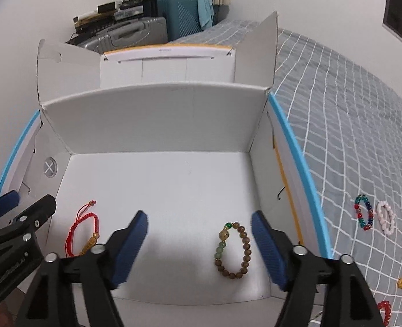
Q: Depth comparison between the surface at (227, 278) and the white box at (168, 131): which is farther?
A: the white box at (168, 131)
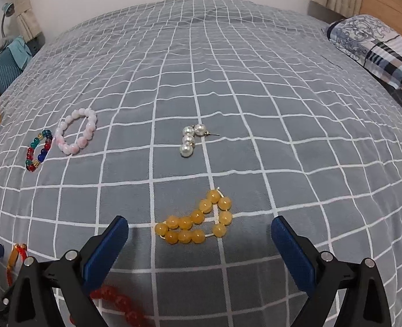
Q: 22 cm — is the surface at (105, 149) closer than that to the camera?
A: yes
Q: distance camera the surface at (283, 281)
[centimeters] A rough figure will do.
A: 10 cm
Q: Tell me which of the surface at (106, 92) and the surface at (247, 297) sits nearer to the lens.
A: the surface at (247, 297)
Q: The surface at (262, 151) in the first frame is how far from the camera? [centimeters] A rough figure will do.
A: 23 cm
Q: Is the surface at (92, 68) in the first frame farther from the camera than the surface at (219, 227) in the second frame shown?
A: yes
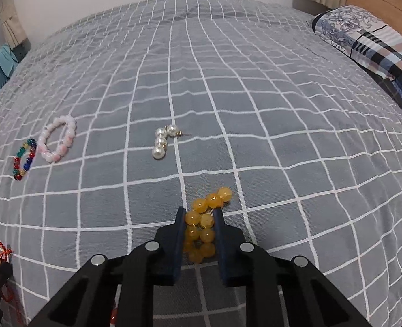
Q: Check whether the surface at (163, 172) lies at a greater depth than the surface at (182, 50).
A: no
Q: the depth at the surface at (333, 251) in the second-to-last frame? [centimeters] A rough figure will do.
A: 11 cm
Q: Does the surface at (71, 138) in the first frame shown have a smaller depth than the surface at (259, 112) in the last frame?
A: no
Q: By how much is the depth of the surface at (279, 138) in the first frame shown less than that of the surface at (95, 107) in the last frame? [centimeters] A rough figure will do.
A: 3 cm
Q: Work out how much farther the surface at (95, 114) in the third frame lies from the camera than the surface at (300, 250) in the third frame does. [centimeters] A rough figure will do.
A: 8 cm
